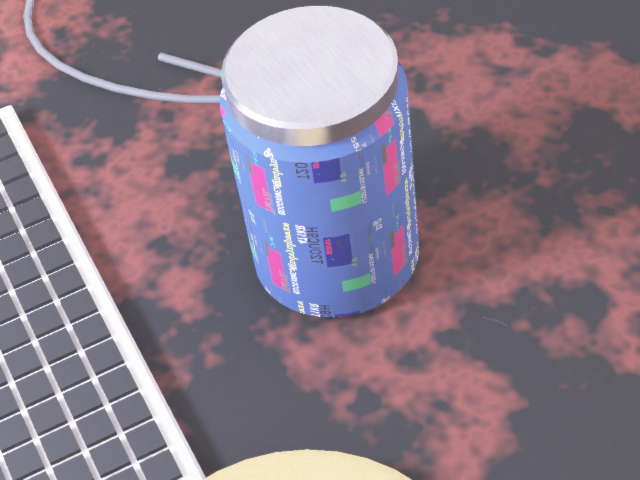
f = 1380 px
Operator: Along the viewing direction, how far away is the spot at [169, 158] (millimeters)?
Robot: 812 millimetres or so.
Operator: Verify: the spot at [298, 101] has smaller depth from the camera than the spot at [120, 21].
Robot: yes
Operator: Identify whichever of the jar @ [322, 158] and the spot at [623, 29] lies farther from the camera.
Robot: I think the spot at [623, 29].
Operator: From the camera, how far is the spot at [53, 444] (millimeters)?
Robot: It's about 673 millimetres away.
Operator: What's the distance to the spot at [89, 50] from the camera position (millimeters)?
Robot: Roughly 880 millimetres from the viewpoint.
